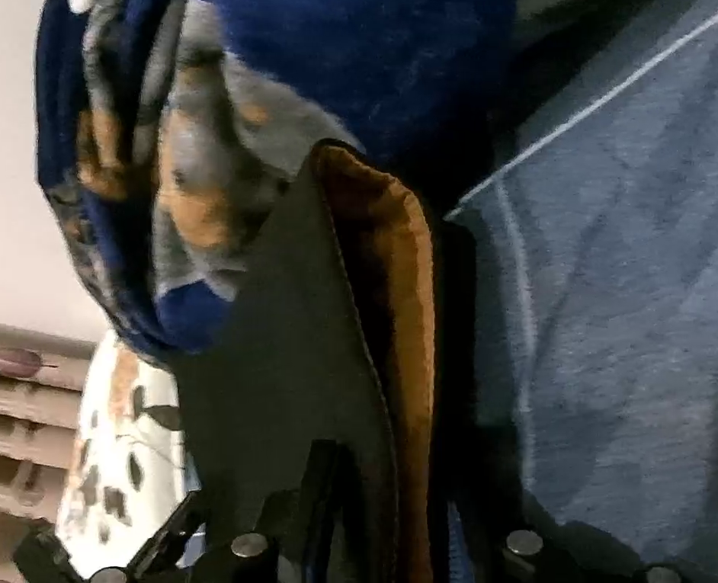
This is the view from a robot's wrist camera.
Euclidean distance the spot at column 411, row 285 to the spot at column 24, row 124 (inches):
19
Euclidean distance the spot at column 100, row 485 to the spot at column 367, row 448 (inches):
29
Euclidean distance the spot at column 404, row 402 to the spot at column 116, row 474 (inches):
27
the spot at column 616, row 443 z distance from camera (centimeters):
9
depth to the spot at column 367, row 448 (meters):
0.10
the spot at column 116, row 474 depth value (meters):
0.61
